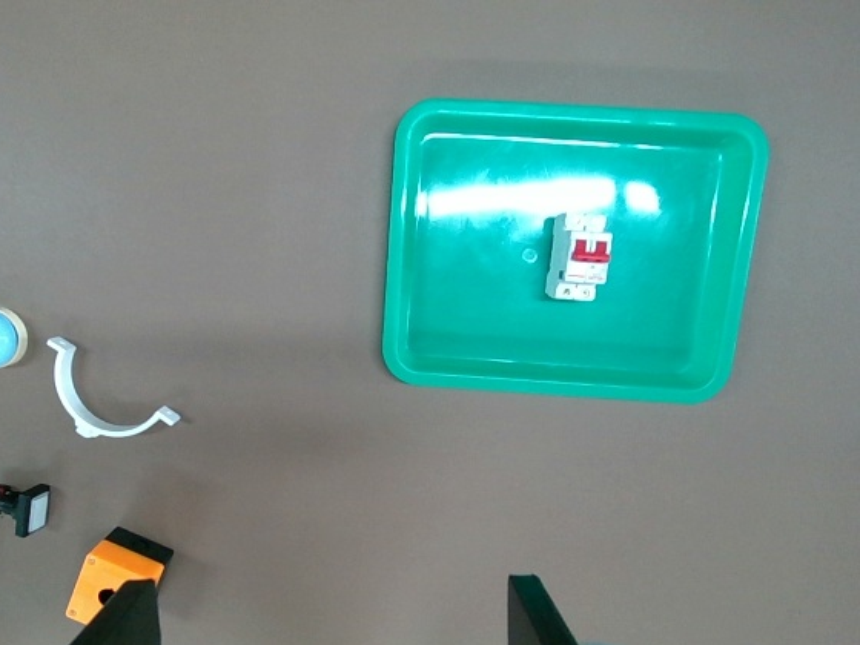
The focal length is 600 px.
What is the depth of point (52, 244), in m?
0.602
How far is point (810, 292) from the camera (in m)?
0.567
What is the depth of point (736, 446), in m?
0.600
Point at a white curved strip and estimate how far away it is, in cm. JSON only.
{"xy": [89, 426], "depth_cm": 61.7}
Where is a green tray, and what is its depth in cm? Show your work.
Position in the image: (486, 172)
Opposite edges: (390, 238), (749, 260)
Apparent span = sqrt((749 - 390)**2 + (260 - 238)**2) = 360 px
Actual span ~ 32.9 cm
Depth = focal length * actual span / apparent span = 600 * 32.9 / 360 = 54.8 cm
